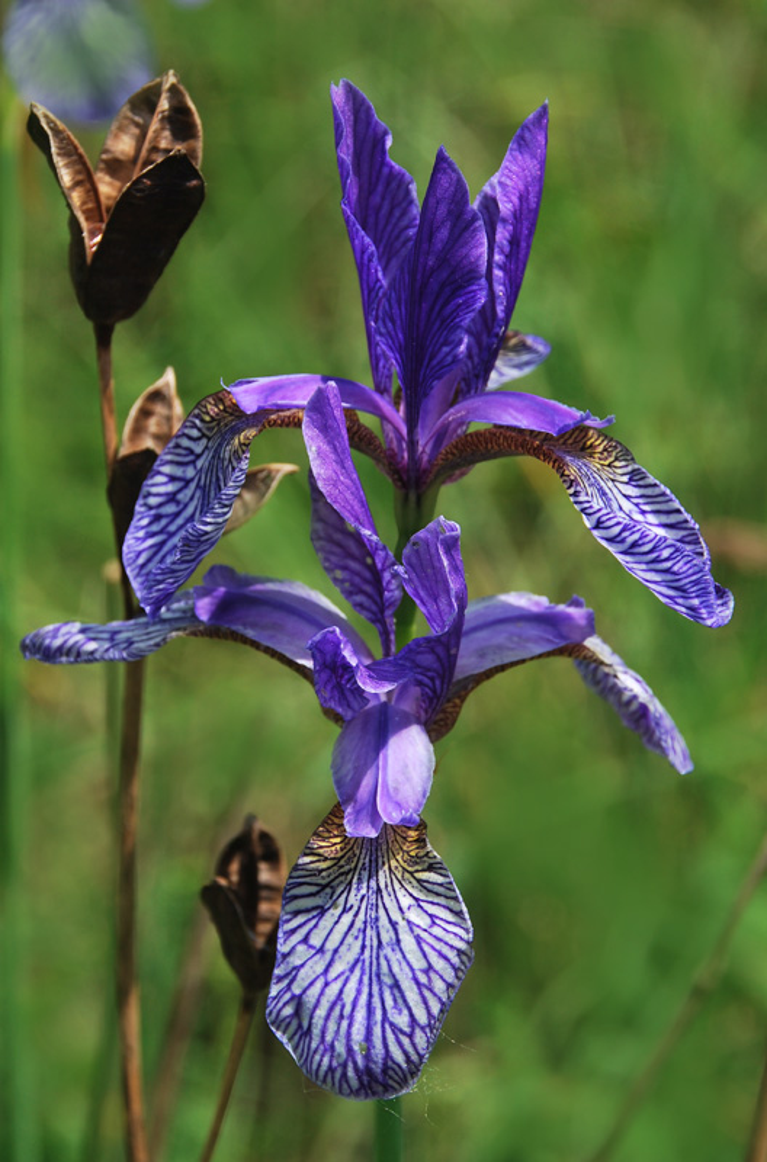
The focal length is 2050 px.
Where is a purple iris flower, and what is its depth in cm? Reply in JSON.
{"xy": [382, 760], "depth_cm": 25.2}
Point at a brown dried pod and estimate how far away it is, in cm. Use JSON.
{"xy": [127, 196], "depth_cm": 26.0}
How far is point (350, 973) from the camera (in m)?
0.240
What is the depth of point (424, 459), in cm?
27.2
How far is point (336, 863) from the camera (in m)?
0.251
